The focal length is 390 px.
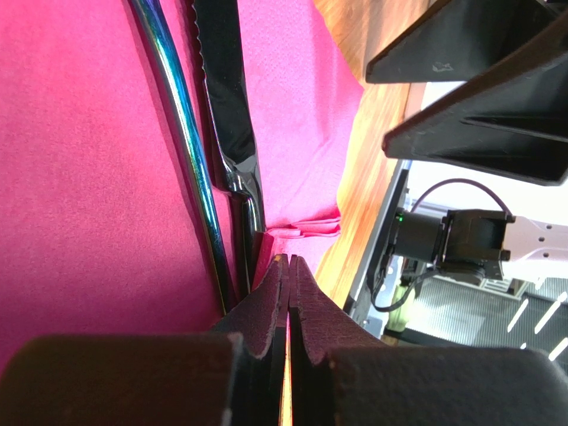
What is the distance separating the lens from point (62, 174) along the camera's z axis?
6.5cm

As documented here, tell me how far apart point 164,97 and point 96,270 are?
0.128 ft

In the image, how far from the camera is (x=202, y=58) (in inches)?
3.61

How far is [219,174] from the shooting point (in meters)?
0.110

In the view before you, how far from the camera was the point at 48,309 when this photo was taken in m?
0.070

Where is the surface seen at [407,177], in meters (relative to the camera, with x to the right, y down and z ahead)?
(0.181, -0.052, 0.561)

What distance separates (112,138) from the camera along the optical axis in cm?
7.4

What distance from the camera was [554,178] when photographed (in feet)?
0.568

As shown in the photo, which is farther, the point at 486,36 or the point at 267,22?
the point at 486,36

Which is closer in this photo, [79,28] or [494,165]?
[79,28]

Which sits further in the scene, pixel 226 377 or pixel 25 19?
pixel 25 19

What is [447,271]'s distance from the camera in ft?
1.564

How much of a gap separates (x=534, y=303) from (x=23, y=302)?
4.967m

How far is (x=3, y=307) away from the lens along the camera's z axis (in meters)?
0.062

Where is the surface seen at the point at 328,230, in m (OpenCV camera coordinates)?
(0.025, 0.010, 0.215)

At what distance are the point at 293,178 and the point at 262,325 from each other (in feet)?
0.301

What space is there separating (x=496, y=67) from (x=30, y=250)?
6.88 inches

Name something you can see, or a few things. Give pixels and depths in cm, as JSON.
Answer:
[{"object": "utensils", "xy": [232, 130], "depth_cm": 10.7}, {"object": "napkin", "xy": [66, 178], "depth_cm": 6.6}]
